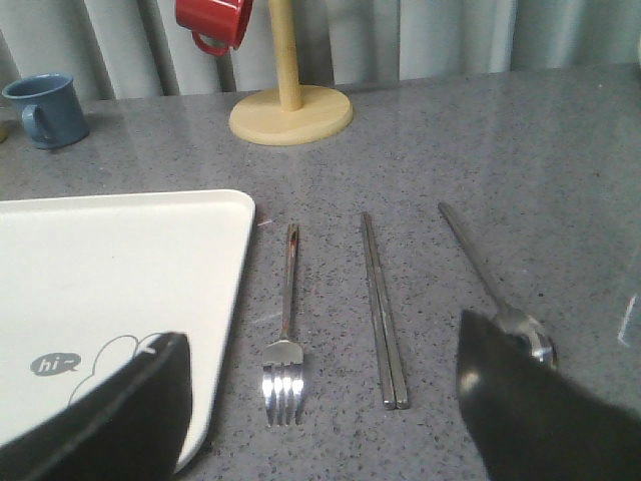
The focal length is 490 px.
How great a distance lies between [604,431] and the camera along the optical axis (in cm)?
7.1

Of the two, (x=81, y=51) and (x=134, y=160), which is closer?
(x=134, y=160)

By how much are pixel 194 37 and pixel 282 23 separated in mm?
100

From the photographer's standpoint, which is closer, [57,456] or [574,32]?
[57,456]

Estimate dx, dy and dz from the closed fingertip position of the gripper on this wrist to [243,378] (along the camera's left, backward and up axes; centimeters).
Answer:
(4.8, -18.4, -5.9)

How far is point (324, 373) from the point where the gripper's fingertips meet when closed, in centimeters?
19.0

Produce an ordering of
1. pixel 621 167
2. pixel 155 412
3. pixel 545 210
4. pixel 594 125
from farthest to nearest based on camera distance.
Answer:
pixel 594 125 → pixel 621 167 → pixel 545 210 → pixel 155 412

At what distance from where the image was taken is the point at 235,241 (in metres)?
0.406

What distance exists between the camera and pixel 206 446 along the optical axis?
268 mm

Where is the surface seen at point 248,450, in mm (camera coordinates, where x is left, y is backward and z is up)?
(36, -264, -117)

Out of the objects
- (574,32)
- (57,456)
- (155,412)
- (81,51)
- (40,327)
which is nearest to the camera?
(57,456)

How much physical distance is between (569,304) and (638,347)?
4.5 centimetres

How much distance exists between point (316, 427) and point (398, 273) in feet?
0.437

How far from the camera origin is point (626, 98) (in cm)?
56.1

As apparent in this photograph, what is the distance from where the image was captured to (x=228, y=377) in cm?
30.1

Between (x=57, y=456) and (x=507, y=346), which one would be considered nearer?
(x=57, y=456)

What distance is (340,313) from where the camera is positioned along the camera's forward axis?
0.336 m

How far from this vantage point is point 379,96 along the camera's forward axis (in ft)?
2.050

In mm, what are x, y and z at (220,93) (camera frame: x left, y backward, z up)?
(131, -671, 183)

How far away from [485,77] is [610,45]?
16.9 cm

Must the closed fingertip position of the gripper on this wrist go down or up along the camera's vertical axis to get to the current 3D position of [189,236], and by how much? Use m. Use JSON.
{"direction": "up", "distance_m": 0.025}

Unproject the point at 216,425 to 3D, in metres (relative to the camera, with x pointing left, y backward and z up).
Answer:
(0.056, -0.277, -0.109)

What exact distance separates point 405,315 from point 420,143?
0.244 meters

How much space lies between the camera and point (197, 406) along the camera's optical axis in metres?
0.278

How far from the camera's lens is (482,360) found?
0.101 metres

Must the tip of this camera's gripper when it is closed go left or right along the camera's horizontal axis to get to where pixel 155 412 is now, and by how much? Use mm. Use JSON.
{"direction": "left", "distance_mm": 34}

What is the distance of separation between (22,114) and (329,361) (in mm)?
442
